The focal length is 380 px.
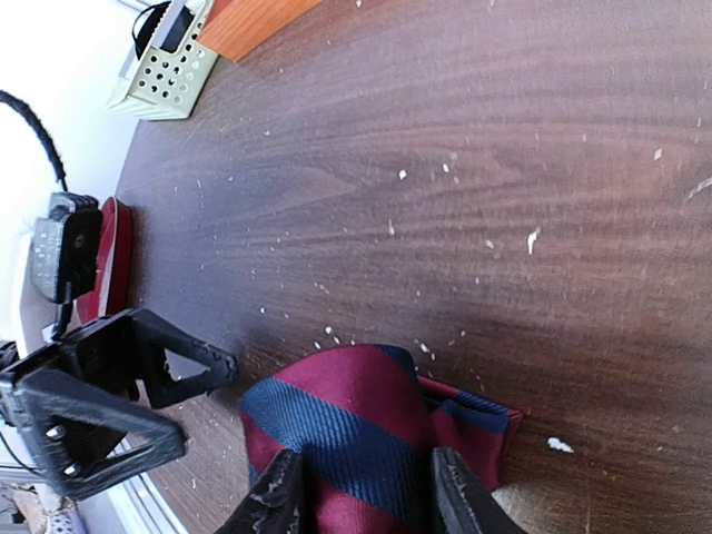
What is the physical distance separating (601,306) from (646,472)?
5.5cm

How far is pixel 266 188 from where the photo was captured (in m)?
0.232

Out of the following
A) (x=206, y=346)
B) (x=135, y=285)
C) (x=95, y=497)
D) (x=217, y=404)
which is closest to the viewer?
(x=206, y=346)

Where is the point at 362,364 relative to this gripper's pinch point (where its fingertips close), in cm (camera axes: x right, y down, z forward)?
(-0.1, -2.8, 0.6)

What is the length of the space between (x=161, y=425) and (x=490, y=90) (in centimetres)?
19.4

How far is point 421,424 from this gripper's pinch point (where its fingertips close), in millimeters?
19

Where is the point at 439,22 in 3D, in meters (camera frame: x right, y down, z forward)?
(0.041, -0.126, 0.167)

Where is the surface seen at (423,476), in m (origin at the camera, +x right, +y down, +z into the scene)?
(0.015, 0.052, 0.082)

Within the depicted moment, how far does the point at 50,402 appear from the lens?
11.4 centimetres

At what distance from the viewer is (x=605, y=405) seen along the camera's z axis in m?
0.093

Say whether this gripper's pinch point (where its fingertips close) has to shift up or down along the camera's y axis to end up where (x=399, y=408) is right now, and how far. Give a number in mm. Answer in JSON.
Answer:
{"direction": "up", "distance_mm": 17}

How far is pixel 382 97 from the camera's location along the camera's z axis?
7.16 inches

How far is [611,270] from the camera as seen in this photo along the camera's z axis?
0.101 m

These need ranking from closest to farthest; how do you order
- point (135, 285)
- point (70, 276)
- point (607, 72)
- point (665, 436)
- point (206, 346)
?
point (665, 436) < point (607, 72) < point (70, 276) < point (206, 346) < point (135, 285)

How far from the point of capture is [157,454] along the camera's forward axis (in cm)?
13.1

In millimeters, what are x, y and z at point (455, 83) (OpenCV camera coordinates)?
(43, -81, 154)

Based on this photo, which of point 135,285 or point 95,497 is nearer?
point 135,285

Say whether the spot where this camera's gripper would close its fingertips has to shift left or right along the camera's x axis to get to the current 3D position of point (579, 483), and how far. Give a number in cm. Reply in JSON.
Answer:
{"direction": "right", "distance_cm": 6.7}

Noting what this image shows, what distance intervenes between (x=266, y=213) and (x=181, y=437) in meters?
0.140

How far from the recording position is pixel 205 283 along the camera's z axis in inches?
10.34

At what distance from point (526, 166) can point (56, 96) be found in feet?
2.669

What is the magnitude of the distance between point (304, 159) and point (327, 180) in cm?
2.9

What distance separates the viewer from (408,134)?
0.165 m

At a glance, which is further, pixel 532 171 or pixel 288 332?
pixel 288 332

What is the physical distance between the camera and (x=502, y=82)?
138 mm

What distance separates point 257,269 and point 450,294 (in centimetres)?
12.6
